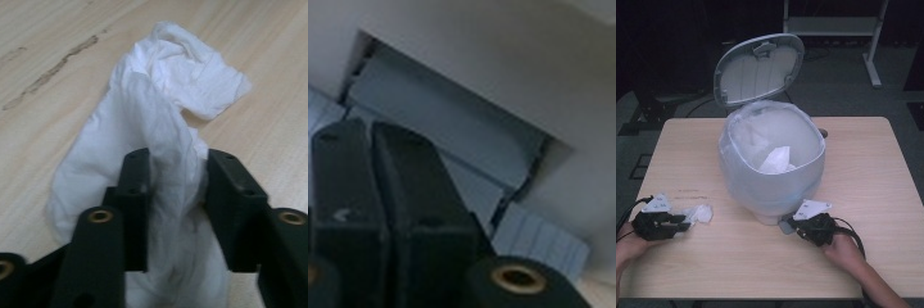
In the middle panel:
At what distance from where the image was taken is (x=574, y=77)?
0.313 feet

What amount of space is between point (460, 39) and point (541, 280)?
41 millimetres

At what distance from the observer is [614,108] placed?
0.319ft

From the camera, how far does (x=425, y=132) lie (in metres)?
0.101

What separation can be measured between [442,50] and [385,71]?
1.2 centimetres

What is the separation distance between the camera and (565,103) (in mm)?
101

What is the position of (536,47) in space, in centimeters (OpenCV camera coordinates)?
(1.0, -1.5, 9.3)

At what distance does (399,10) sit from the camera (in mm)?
97

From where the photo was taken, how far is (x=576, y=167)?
113 mm

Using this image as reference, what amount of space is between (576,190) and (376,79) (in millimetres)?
39

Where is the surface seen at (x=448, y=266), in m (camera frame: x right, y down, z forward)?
(-0.002, 0.013, 0.073)

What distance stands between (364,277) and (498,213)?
0.109ft

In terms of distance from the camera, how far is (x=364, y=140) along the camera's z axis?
92 mm

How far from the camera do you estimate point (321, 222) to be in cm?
7.2

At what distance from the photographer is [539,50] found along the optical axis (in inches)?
3.68

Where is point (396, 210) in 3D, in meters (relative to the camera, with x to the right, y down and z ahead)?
(-0.008, 0.007, 0.077)
